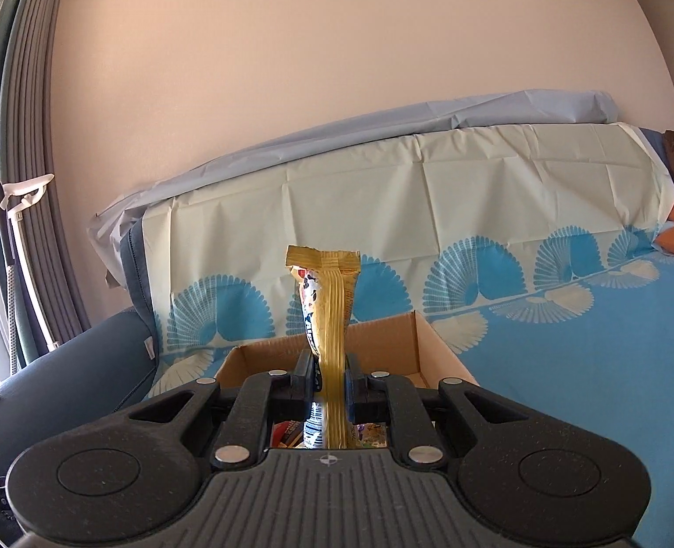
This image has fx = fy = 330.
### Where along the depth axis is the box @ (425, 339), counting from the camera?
417mm

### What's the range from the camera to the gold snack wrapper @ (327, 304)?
131mm

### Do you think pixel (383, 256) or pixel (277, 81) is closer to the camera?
pixel (383, 256)

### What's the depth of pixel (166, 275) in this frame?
699mm

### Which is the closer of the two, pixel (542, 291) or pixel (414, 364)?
pixel (414, 364)

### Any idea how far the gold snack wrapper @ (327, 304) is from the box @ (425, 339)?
319mm

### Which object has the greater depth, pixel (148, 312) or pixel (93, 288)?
pixel (93, 288)

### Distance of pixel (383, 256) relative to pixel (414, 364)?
292mm

